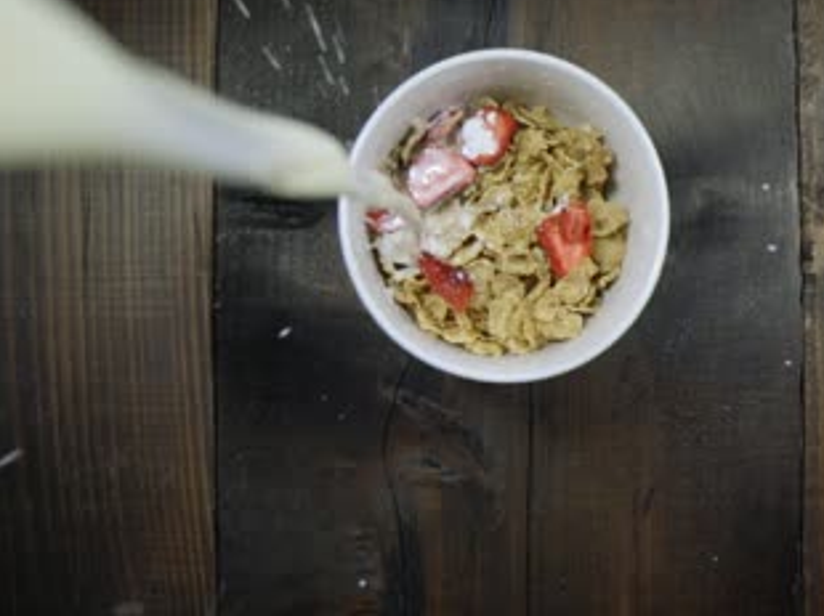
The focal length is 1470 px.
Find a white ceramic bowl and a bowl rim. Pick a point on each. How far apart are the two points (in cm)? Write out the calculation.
White ceramic bowl: at (570, 110), depth: about 61.7 cm
Bowl rim: at (509, 370), depth: about 59.4 cm
Offset in the image plane: about 11.1 cm
Depth offset = 61.7 - 59.4 = 2.3 cm
Straight-line distance = sqrt(offset in the image plane^2 + depth offset^2) = sqrt(11.1^2 + 2.3^2) = 11.3 cm
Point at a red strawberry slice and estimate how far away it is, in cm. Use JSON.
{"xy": [567, 237], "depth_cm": 60.8}
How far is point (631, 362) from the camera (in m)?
0.67
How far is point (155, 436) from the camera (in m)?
0.67
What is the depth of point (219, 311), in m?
0.67
